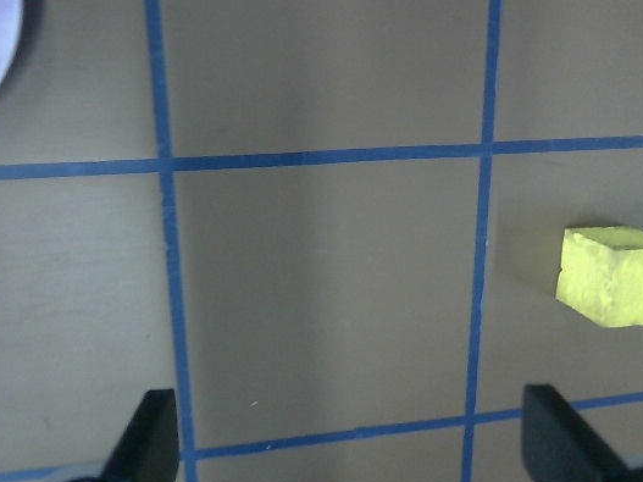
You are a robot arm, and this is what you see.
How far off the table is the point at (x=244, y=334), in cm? 0.0 centimetres.
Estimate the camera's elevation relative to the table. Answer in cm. 39.9 centimetres.
